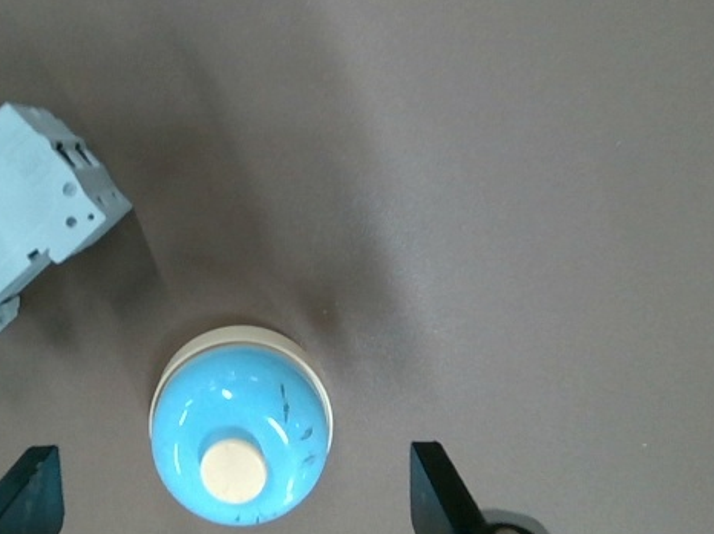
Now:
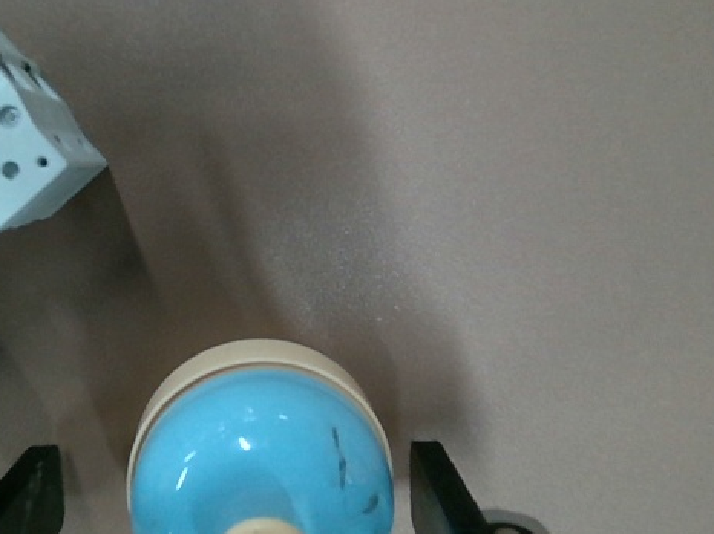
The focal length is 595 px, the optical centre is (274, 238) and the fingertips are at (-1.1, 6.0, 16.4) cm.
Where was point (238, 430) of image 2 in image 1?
[219, 386]
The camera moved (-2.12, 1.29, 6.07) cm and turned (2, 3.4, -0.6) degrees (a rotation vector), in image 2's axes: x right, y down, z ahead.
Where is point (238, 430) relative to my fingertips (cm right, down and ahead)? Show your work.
Match in image 1: (219, 386)
Lens distortion: small
Without the rotation = (219, 386) rotated by (-2, -3.4, 0.6) degrees = (181, 409)
Parallax in x = 181 - 238 = -57 px
Pixels from centre = 181 - 274 = -93 px
Depth = (focal length * move right - pixels from centre * move ahead) / parallax = (595 * (-2.12) - (-93) * 6.07) / (-57) = (-1261.4 - (-564.51)) / (-57) = -696.89 / (-57) = 12.2 cm
Right of the camera = (x - centre x) * depth / focal length = (238 - 274) * 12.2 / 595 = -0.7 cm
Down from the camera = (y - centre y) * depth / focal length = (430 - 238) * 12.2 / 595 = 3.9 cm
From the fingertips = (right, down, depth) - fingertips = (-0.7, 3.9, 12.2) - (-1.1, 6.0, 16.4) = (0.4, -2.1, -4.2) cm
Between the fingers? no
